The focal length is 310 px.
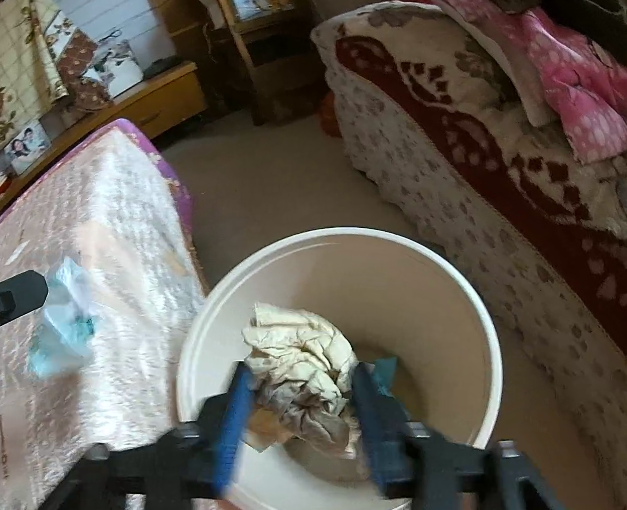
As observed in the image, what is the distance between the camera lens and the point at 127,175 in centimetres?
45.2

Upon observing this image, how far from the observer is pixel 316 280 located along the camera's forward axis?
33.4cm

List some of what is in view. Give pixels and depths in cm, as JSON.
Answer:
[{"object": "pink quilted bed", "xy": [117, 218], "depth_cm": 34.1}, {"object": "single white bucket", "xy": [342, 235], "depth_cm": 29.6}]

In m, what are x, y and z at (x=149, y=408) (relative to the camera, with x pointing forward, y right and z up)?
(0.194, -0.128, -0.116)

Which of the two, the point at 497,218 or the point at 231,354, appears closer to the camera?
the point at 231,354

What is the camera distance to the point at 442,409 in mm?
306

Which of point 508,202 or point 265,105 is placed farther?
point 265,105

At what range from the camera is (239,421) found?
0.08 metres

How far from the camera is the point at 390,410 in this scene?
82mm

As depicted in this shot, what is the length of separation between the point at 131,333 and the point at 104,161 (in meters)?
0.35

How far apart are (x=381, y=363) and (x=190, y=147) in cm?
140.9

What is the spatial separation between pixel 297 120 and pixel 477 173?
1118 millimetres

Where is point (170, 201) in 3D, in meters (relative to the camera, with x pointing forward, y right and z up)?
(0.636, -0.316, 0.128)

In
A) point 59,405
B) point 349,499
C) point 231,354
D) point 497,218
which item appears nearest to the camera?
point 59,405

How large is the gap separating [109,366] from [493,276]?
0.56m

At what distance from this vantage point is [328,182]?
0.97 m

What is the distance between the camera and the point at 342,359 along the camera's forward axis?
0.12 meters

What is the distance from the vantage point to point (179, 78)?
115.6 cm
